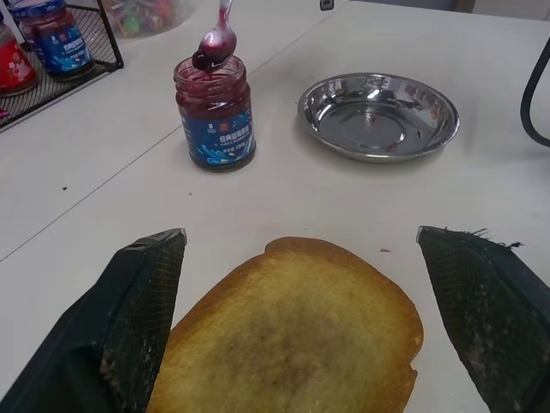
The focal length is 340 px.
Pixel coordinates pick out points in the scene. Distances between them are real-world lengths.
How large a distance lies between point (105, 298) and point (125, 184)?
243 mm

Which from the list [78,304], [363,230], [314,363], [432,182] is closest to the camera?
[78,304]

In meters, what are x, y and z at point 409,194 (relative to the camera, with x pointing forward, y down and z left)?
(0.260, -0.013, -0.104)

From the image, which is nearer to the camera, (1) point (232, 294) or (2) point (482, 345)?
(2) point (482, 345)

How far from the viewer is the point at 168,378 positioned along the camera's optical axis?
158mm

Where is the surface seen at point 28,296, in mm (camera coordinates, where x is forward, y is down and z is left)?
(214, 53, 155)

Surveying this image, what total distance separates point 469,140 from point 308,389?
266 millimetres

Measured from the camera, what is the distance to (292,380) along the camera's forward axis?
15.5cm

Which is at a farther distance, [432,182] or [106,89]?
[106,89]

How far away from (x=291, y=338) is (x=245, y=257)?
2.83 inches

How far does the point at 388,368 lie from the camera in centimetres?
15.8

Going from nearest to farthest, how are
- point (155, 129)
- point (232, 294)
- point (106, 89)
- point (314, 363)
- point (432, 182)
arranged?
point (314, 363) < point (232, 294) < point (432, 182) < point (155, 129) < point (106, 89)

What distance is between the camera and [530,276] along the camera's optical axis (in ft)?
0.213

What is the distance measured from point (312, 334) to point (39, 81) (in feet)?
1.491

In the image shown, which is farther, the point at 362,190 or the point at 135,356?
the point at 362,190

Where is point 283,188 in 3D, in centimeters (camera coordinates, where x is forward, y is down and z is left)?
(27.1, -1.8, -0.8)

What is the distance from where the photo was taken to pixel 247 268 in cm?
19.9

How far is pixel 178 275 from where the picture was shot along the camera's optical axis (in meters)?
0.093

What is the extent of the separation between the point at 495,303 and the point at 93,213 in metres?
0.269

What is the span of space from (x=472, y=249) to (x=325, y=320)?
11.0 cm

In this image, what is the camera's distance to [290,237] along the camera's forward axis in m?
0.213

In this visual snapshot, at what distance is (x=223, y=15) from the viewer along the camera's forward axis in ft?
0.743

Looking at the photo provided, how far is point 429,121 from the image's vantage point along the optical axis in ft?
1.013
